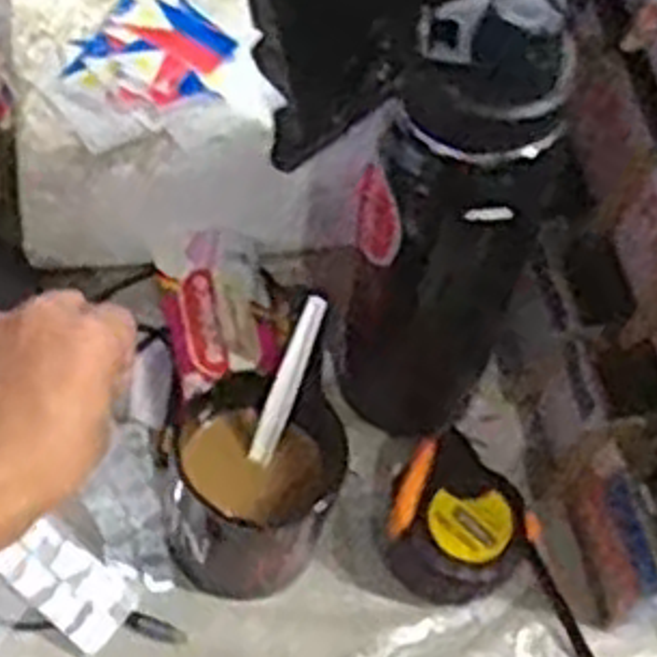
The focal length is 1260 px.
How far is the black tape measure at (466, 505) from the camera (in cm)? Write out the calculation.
Opposite edges: (400, 468), (509, 578)
Physical size ≈ 7.8 cm
Apparent size = √((509 - 400)² + (578 - 468)²) = 155 px
Distance = focal length × physical size / apparent size = 1260 × 7.8 / 155 = 63.4 cm
